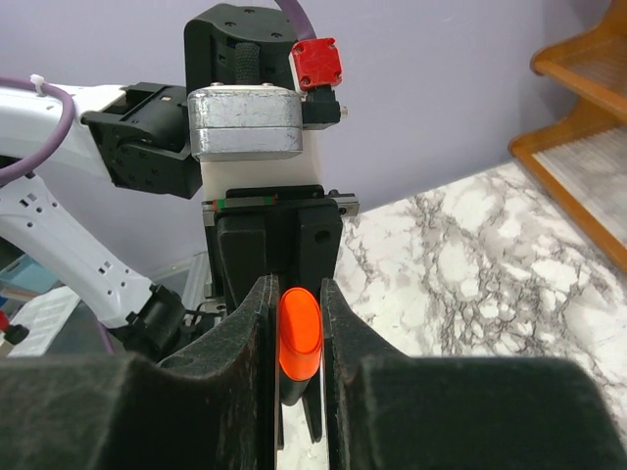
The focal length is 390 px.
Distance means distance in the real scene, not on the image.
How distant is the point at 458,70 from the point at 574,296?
393 mm

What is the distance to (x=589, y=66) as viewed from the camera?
0.582m

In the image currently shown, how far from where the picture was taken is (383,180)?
734 millimetres

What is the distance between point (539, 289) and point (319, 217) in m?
0.400

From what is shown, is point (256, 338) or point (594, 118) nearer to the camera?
point (256, 338)

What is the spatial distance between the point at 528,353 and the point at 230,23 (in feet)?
1.379

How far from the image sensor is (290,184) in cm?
19.1

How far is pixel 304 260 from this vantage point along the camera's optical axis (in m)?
0.187

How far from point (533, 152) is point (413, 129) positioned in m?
0.211

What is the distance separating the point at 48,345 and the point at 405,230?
714 millimetres

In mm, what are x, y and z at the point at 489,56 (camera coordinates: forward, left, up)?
(615, -280, 294)

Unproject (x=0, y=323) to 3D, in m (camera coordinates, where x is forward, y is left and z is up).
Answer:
(0.773, 0.644, -0.175)

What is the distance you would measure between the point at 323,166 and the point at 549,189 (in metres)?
0.367

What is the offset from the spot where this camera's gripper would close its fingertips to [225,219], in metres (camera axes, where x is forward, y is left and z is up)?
(0.026, 0.036, 0.028)

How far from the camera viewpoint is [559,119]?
64.2 cm

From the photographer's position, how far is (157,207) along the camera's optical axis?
0.739 metres

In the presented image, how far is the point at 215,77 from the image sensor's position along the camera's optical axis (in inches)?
8.75

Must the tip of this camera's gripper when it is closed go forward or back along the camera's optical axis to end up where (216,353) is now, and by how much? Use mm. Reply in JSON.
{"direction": "back", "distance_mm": 72}

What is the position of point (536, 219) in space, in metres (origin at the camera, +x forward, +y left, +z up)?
(0.553, -0.319, 0.026)

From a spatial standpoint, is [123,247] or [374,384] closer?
[374,384]

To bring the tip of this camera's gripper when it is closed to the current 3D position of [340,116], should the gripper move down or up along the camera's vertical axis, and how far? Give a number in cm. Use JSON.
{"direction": "up", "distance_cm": 6.8}

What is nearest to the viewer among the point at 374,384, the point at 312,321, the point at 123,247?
the point at 374,384

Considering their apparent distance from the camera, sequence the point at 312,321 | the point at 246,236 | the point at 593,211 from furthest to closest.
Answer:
the point at 593,211 → the point at 246,236 → the point at 312,321

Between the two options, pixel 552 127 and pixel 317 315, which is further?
pixel 552 127

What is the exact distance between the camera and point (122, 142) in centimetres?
25.7

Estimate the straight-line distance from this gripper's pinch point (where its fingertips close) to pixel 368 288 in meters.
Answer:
0.431

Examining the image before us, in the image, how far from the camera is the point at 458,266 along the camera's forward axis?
538 millimetres
